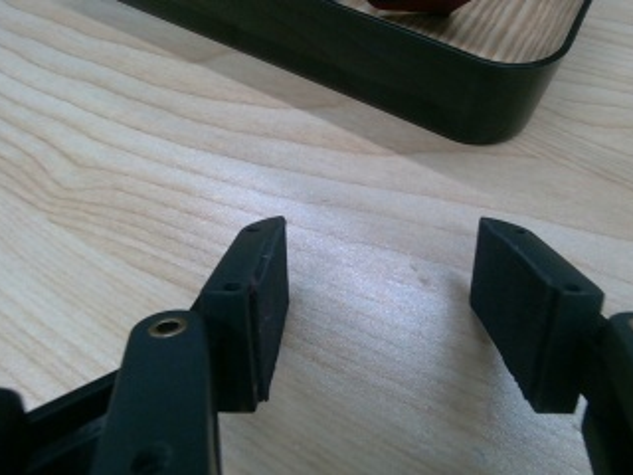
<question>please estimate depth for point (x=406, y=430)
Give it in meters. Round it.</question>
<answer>~0.09 meters</answer>
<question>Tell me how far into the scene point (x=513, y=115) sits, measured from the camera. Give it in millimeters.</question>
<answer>~119 millimeters</answer>
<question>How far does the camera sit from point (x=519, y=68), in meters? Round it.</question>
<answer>~0.10 meters</answer>
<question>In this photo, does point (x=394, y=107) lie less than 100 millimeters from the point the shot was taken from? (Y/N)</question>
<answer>N</answer>
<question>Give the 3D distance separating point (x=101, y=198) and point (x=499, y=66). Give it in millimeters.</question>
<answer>~115 millimeters</answer>
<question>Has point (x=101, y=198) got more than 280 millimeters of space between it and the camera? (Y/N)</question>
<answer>N</answer>
